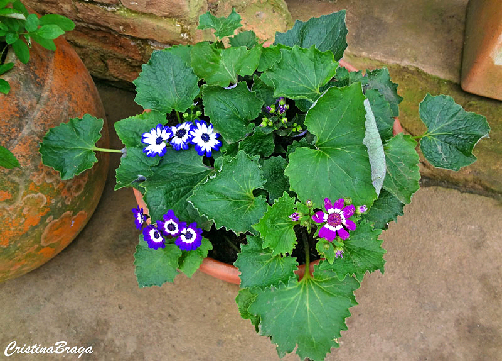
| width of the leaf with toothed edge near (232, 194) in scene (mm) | 81 |
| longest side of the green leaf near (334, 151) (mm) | 118 |
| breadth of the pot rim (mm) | 290 |
